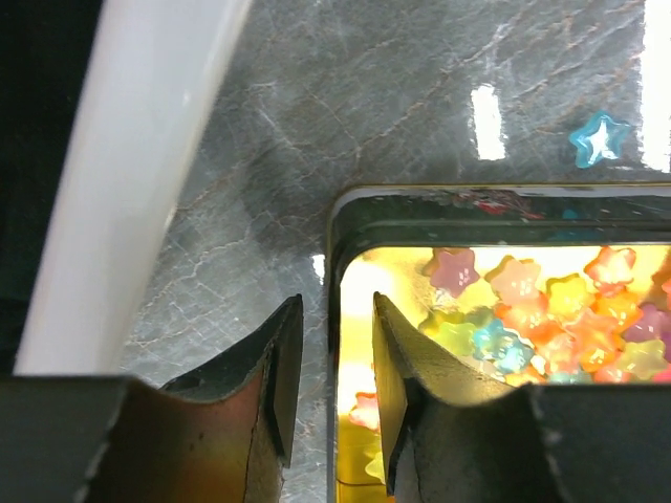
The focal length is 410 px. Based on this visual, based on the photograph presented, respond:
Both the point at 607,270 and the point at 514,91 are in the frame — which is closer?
the point at 514,91

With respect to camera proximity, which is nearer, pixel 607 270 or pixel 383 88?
pixel 383 88

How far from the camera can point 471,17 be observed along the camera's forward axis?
13.9 centimetres

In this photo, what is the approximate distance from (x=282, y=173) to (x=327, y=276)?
1.88 inches

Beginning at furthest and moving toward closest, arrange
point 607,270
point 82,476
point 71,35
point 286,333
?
1. point 607,270
2. point 71,35
3. point 286,333
4. point 82,476

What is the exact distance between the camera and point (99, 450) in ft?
0.104

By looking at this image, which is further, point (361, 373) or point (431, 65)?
point (361, 373)

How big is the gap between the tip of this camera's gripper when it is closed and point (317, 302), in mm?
34

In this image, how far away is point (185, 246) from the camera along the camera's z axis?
0.167m

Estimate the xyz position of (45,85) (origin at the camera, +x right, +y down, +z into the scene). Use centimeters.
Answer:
(-10.0, -5.7, 13.8)

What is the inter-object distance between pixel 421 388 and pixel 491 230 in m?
0.068

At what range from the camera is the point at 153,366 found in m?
0.192

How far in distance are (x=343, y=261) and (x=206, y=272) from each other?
0.077m

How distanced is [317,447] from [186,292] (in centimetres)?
11.2

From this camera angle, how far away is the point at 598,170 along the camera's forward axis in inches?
6.49

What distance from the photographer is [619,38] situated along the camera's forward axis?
14.5cm

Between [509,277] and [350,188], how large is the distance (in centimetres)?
7.7

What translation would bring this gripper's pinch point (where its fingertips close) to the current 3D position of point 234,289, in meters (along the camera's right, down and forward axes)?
(-0.044, -0.003, 0.028)

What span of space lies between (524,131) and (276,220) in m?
0.102

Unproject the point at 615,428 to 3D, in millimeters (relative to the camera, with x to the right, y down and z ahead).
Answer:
(21, 13, 31)

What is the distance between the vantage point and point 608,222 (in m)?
0.125

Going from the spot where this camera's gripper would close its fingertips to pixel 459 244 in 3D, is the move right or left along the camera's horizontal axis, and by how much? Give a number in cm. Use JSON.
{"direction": "right", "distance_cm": 3.6}

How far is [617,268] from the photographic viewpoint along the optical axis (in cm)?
17.4

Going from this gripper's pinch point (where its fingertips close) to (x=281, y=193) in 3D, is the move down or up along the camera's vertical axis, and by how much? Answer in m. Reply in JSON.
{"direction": "up", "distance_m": 0.042}

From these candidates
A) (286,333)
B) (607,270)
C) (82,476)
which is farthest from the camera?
(607,270)

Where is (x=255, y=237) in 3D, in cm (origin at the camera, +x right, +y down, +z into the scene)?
(-3.5, -0.6, 16.8)

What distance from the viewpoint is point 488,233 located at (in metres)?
0.121
